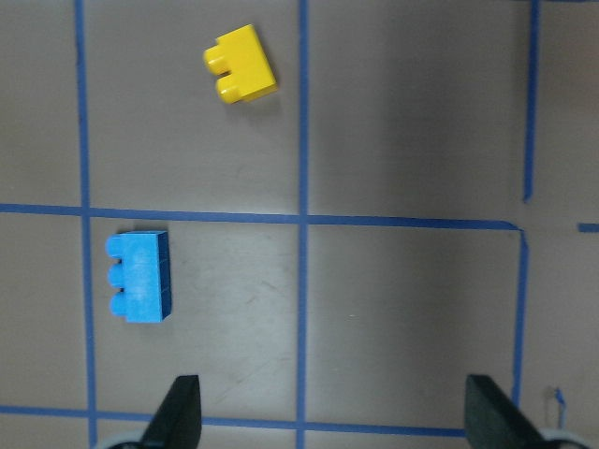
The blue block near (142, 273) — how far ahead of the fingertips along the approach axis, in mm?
about 289 mm

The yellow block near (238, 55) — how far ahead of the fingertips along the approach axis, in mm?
about 291 mm

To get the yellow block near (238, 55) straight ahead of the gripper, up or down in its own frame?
up

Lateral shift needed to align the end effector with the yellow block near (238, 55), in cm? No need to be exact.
8 cm left

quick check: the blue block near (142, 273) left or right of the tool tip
left

